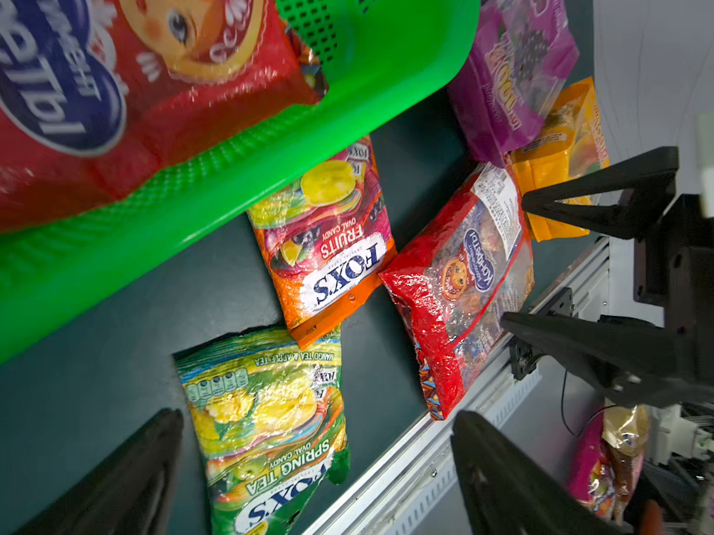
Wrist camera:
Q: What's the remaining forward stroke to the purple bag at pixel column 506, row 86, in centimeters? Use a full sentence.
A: The axial distance from the jaws to the purple bag at pixel column 506, row 86 is 26.7 cm.
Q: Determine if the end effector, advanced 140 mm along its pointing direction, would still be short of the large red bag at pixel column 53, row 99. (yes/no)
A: No
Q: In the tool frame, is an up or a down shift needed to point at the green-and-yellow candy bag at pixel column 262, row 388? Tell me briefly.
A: Move the gripper down.
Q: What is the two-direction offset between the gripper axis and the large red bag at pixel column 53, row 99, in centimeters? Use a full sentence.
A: The gripper should go 11.0 cm to the left and 8.8 cm up.
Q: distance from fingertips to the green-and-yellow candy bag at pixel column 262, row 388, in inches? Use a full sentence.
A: The green-and-yellow candy bag at pixel column 262, row 388 sits 5.5 in from the gripper's fingertips.
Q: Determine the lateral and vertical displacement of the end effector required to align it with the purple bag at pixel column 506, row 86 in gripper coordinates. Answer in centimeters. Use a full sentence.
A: It's 18.1 cm to the right and 9.9 cm up in the gripper's frame.
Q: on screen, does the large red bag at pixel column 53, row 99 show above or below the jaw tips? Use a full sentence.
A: In the picture, the large red bag at pixel column 53, row 99 is above the jaw tips.
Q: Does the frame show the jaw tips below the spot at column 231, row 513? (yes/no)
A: No.
